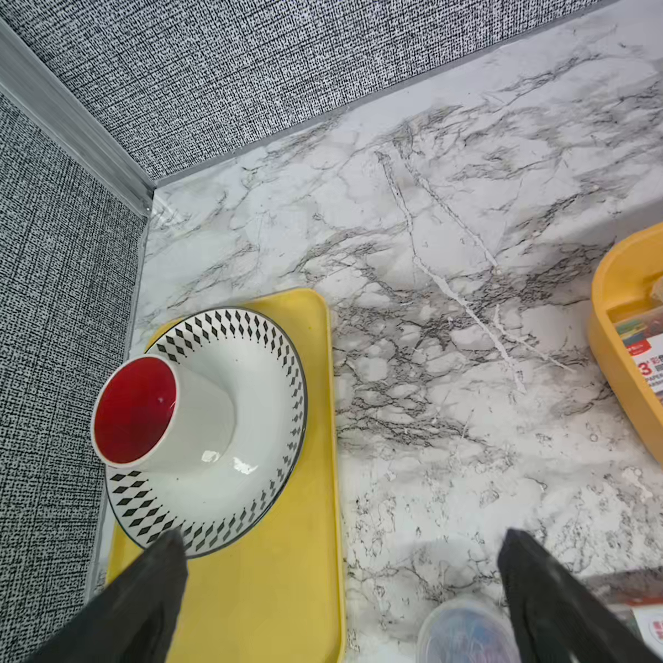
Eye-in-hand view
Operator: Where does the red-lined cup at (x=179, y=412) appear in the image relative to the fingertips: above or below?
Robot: above
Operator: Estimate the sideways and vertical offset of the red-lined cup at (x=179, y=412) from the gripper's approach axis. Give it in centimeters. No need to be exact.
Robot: 11 cm to the left, then 8 cm down
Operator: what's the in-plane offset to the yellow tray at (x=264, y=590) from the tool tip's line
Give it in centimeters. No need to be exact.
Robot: 6 cm to the left, then 20 cm down
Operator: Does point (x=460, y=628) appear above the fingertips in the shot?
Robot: no
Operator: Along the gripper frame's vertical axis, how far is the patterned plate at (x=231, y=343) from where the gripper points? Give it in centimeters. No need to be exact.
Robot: 8 cm down
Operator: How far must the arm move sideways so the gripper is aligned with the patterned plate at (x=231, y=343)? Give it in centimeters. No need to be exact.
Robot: 10 cm to the left
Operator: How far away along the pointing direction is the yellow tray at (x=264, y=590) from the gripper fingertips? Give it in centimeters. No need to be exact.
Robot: approximately 11 cm
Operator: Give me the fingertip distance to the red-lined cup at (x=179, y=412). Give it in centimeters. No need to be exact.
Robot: approximately 21 cm
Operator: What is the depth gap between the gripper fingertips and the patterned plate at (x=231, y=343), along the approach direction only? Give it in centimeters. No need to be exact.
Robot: approximately 26 cm
